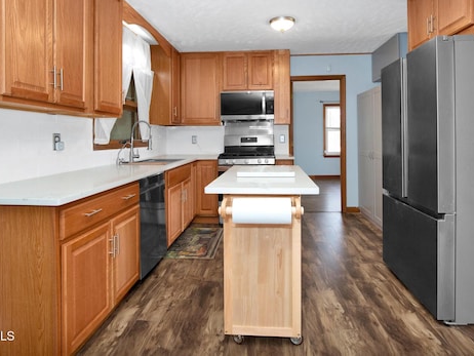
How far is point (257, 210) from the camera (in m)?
1.601
